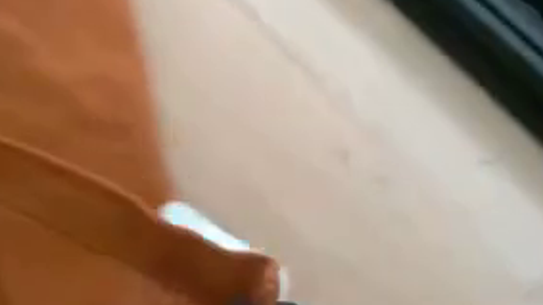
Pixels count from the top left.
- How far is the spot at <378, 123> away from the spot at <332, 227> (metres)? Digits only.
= 0.048
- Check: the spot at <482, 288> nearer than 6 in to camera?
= no
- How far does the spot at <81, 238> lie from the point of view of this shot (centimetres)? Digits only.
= 14.1
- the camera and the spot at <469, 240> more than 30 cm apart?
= no
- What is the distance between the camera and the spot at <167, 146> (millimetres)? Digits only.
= 169
